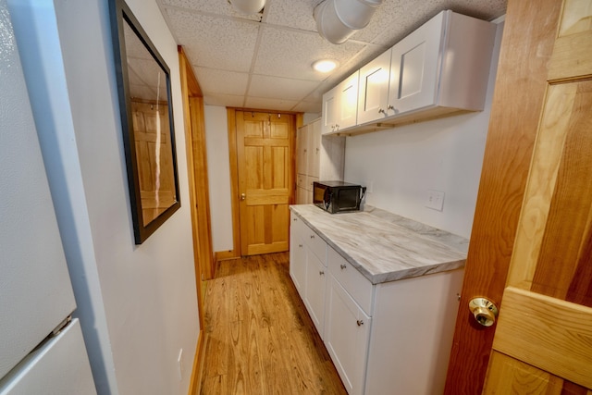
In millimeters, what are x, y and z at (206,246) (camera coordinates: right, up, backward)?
(-1041, -572, -2564)

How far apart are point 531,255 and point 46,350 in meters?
1.08

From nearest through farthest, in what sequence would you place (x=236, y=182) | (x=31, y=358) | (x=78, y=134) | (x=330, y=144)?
(x=31, y=358) < (x=78, y=134) < (x=330, y=144) < (x=236, y=182)

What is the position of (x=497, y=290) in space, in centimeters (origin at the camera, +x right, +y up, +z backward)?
(60, -27, -65)

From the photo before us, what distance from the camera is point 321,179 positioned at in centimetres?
244

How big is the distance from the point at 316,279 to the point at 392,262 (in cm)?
77

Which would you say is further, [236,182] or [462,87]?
[236,182]

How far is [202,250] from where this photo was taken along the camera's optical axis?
2.56 meters

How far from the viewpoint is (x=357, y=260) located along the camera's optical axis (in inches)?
43.7

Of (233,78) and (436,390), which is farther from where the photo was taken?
(233,78)

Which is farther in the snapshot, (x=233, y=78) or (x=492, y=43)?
(x=233, y=78)

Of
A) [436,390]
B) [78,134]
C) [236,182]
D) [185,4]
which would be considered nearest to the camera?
[78,134]

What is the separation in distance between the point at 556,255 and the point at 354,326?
0.88 metres

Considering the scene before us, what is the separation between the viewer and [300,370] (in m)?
1.51

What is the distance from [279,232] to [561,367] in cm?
291

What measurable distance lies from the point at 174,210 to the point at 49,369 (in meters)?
0.78

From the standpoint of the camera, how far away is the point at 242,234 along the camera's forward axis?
317 centimetres

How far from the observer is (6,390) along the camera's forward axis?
29cm

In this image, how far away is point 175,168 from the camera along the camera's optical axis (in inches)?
44.0

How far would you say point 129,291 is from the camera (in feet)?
2.09

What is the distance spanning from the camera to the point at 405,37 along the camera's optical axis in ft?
4.04

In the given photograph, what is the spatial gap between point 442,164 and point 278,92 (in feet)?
5.28

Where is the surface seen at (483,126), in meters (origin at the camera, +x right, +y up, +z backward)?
(1.01, 0.38, -1.18)
